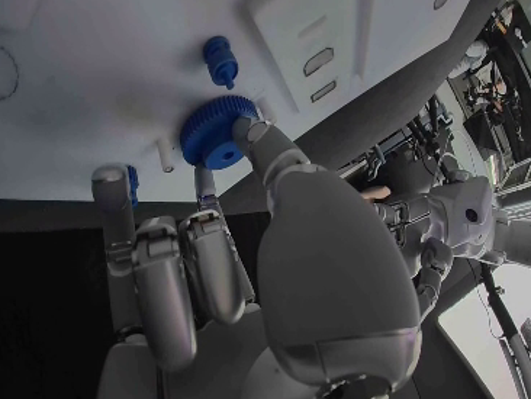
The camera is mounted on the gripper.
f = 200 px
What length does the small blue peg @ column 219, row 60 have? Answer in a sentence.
The estimated length of the small blue peg @ column 219, row 60 is 2.4 centimeters.
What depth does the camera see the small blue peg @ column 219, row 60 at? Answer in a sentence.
From the lens, the small blue peg @ column 219, row 60 is about 7.9 centimeters away.
